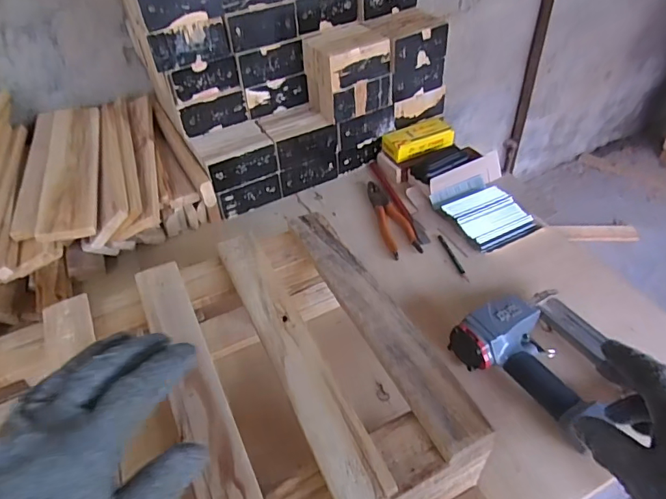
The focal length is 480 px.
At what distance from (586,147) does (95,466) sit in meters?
1.956

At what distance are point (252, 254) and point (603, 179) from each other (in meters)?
1.574

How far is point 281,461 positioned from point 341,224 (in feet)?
1.382

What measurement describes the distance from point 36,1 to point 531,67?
1.267 metres

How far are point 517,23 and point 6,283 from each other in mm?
1350

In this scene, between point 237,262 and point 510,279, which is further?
point 510,279

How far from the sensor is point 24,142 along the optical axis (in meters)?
0.875

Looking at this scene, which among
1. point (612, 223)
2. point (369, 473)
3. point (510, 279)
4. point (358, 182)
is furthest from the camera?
point (612, 223)

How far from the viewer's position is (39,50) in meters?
0.900

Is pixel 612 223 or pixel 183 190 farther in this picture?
pixel 612 223

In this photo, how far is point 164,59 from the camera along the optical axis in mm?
737

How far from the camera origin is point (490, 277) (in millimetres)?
723

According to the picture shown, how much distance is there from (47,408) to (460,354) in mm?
466

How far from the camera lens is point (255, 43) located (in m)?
0.784

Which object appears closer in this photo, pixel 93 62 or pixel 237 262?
pixel 237 262

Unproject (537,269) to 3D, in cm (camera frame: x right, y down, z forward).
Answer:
(30.7, 3.1, 72.1)

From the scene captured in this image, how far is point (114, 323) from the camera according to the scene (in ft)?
1.794

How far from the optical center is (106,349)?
308 millimetres

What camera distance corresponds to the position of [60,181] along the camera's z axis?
73.7cm

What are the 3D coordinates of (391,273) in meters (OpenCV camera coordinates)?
(0.091, 0.037, 0.746)

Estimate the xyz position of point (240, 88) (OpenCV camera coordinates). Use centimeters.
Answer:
(-15.8, -27.5, 82.0)

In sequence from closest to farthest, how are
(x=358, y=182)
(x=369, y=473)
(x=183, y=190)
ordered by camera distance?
(x=369, y=473)
(x=183, y=190)
(x=358, y=182)

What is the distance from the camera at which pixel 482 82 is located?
1.416 m
